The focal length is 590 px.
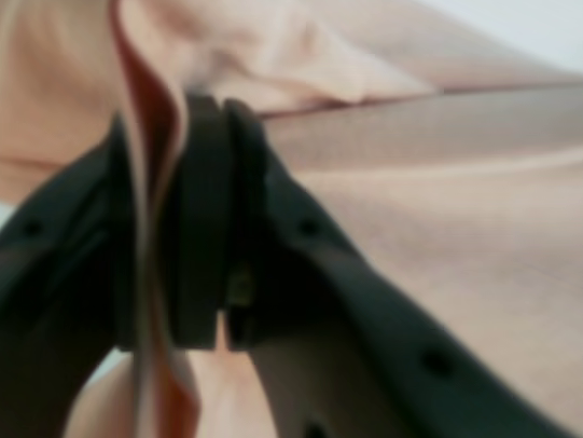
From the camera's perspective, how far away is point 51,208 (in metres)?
0.086

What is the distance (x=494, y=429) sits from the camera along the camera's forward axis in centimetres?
6.2

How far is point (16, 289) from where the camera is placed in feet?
0.229

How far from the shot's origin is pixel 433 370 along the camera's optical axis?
6.9 centimetres

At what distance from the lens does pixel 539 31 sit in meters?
0.582

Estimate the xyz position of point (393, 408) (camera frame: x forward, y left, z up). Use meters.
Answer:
(0.063, -0.010, -0.019)

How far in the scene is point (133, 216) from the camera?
0.092 m

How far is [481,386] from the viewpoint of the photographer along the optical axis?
67 millimetres

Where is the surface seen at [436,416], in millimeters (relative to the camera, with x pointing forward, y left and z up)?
(62, -13, -19)

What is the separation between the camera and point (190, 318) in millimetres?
100

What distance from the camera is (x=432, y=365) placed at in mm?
70
